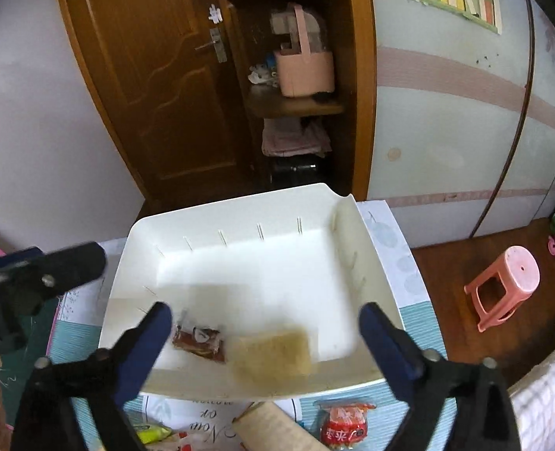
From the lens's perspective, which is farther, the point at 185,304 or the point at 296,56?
the point at 296,56

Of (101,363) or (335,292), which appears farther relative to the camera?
(335,292)

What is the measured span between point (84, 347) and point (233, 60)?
4.047 feet

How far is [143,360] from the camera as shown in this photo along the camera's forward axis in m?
0.072

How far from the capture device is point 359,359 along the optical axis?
0.227 metres

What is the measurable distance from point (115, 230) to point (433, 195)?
1.639 meters

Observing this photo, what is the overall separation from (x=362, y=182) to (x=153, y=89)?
1.141 m

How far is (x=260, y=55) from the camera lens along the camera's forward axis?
929mm

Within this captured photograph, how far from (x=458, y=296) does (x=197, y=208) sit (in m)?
1.171

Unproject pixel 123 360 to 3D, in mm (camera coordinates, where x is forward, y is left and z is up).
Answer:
(60, 53, -47)

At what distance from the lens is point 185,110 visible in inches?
44.24

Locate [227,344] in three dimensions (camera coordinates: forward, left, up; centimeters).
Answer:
(25.2, 5.7, -14.0)

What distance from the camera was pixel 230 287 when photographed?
1.062 feet

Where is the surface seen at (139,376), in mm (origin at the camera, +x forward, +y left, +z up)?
(66, 52, -58)

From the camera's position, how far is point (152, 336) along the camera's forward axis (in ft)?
0.272

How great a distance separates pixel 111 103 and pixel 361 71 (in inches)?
51.90

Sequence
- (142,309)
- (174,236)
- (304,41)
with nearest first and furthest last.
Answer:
(142,309) < (174,236) < (304,41)

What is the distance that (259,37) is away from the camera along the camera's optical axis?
0.856 m

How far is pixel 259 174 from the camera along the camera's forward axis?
57.72 inches

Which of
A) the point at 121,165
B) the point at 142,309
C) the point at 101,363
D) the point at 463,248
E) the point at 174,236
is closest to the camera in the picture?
the point at 101,363

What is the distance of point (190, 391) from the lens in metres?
0.218

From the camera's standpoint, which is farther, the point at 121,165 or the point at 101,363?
the point at 121,165

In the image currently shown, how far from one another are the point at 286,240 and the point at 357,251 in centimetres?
11.9
